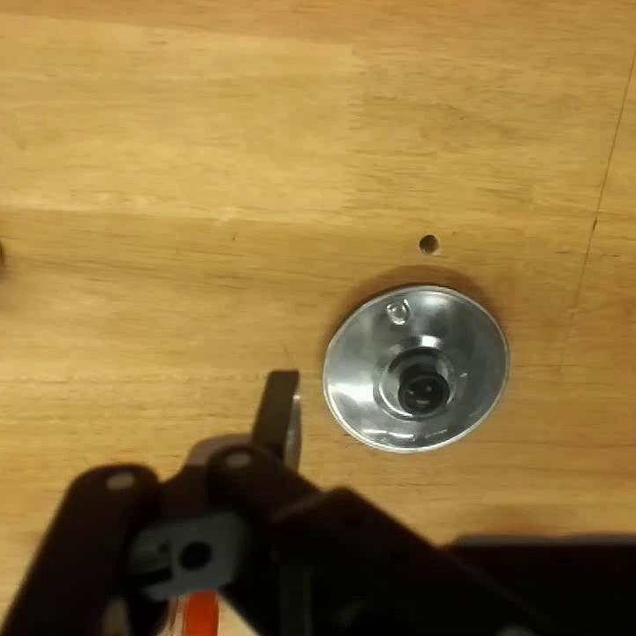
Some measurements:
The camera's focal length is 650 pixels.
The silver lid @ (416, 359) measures ninety-four millimetres across.
